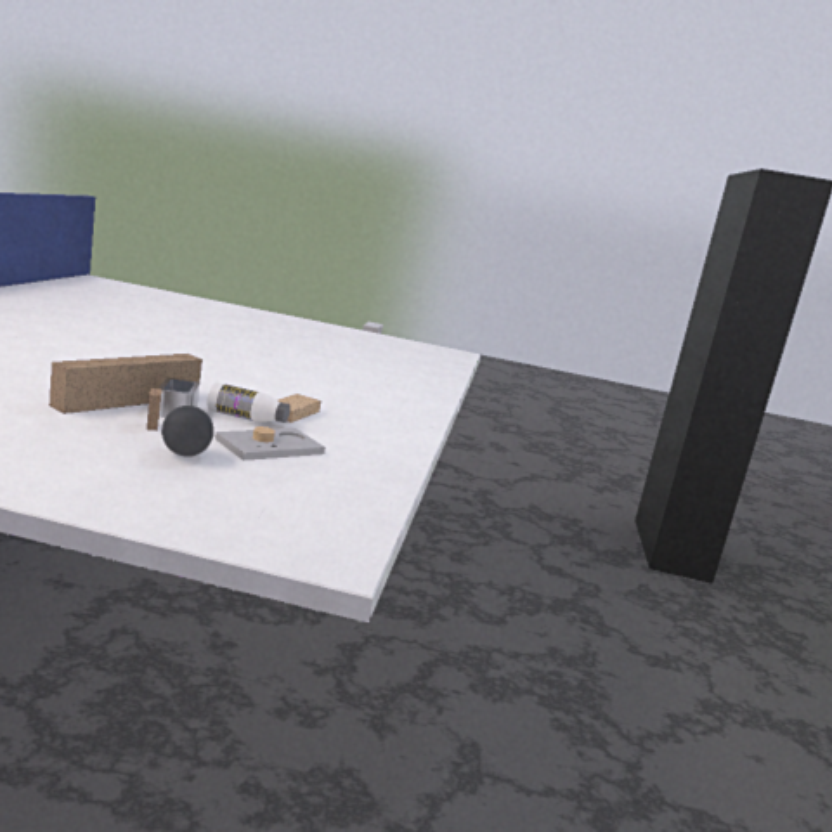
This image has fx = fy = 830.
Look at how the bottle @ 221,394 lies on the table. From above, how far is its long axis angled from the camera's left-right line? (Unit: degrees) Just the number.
12

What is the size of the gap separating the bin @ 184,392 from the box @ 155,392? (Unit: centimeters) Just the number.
3.3

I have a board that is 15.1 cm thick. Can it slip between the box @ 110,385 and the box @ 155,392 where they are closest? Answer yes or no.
no

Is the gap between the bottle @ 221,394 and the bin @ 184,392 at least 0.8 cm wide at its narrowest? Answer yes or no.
yes

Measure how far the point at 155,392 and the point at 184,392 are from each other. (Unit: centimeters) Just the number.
13.2

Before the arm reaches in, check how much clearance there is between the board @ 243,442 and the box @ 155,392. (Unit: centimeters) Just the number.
8.0

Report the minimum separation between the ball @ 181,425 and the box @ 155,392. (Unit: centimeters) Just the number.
6.2

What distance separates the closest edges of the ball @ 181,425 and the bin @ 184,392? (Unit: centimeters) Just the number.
11.5

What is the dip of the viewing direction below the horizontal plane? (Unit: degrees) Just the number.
15

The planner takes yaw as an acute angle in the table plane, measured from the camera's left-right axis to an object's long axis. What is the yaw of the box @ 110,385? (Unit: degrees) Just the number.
53

